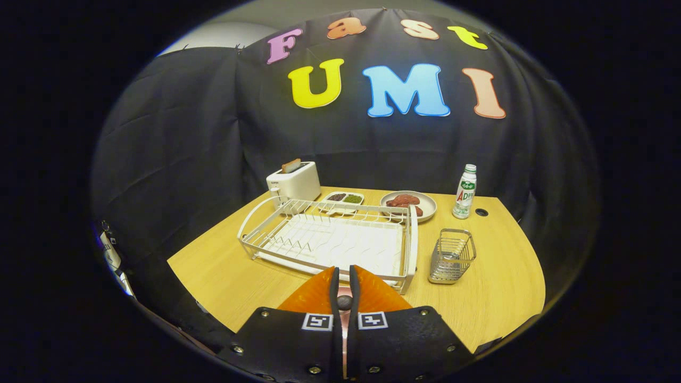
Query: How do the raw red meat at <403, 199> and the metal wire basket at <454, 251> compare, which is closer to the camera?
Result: the metal wire basket
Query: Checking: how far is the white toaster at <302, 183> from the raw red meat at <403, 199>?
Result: 0.381 m
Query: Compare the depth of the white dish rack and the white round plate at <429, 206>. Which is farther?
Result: the white round plate
